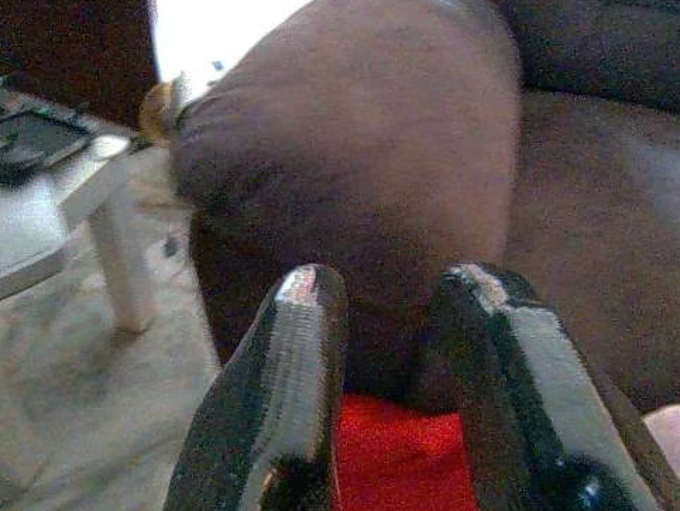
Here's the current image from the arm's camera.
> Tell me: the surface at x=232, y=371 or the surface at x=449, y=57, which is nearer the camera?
the surface at x=232, y=371
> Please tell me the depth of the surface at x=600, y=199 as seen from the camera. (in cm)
~60.1 cm
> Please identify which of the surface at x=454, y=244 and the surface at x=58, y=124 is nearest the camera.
the surface at x=454, y=244
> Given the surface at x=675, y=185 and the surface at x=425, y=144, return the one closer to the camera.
the surface at x=425, y=144
